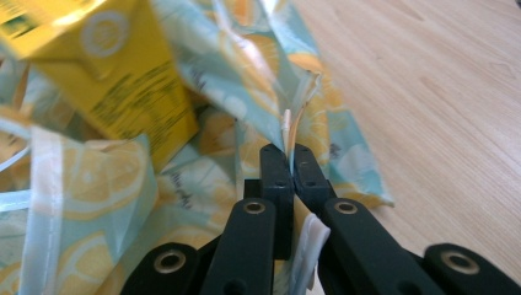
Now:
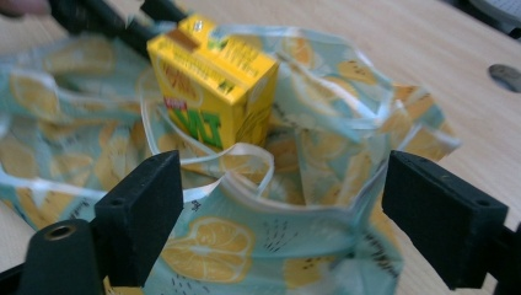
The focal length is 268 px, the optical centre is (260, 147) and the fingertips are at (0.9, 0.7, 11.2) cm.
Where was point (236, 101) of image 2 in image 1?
[38, 51]
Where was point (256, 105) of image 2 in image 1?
[123, 60]
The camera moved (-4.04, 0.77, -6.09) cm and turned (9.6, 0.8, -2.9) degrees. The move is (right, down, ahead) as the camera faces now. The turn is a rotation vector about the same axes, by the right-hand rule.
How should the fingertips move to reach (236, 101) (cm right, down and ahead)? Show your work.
Same point in image 1: (38, 51)
Lens distortion: small
With the camera's turn undone = (38, 51) rotated by (-9.6, -0.8, 2.9) degrees = (46, 88)
Disparity in x = 46 - 236 = -190 px
Pixels from centre = 46 - 260 = -214 px
Depth = (focal length × move right - pixels from centre × move ahead) / disparity = (268 × (-4.04) - (-214) × (-6.09)) / (-190) = (-1082.72 - 1303.26) / (-190) = -2385.98 / (-190) = 12.6 cm
Right of the camera = (x - centre x) × depth / focal length = (236 - 260) × 12.6 / 268 = -1.1 cm
Down from the camera = (y - centre y) × depth / focal length = (101 - 147) × 12.6 / 268 = -2.2 cm
From the fingertips = (right, down, depth) - fingertips = (-1.1, -2.2, 12.6) - (0.9, 0.7, 11.2) = (-2.0, -2.9, 1.4) cm
Would the fingertips close on that exact spot? no
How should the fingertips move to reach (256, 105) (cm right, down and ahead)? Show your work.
Same point in image 1: (123, 60)
Lens distortion: small
With the camera's turn undone = (123, 60) rotated by (-9.6, -0.8, 2.9) degrees = (127, 100)
Disparity in x = 127 - 256 = -129 px
Pixels from centre = 127 - 260 = -133 px
Depth = (focal length × move right - pixels from centre × move ahead) / disparity = (268 × (-4.04) - (-133) × (-6.09)) / (-129) = (-1082.72 - 809.97) / (-129) = -1892.69 / (-129) = 14.7 cm
Right of the camera = (x - centre x) × depth / focal length = (256 - 260) × 14.7 / 268 = -0.2 cm
Down from the camera = (y - centre y) × depth / focal length = (105 - 147) × 14.7 / 268 = -2.3 cm
From the fingertips = (right, down, depth) - fingertips = (-0.2, -2.3, 14.7) - (0.9, 0.7, 11.2) = (-1.1, -3.0, 3.5) cm
Would the fingertips close on that exact spot? no
